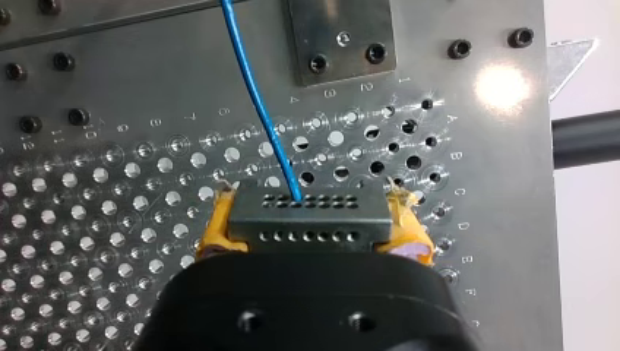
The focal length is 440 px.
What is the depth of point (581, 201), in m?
0.277
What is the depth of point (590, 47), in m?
0.254
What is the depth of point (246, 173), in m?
0.257
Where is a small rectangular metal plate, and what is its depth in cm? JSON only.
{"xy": [338, 25], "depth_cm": 23.4}
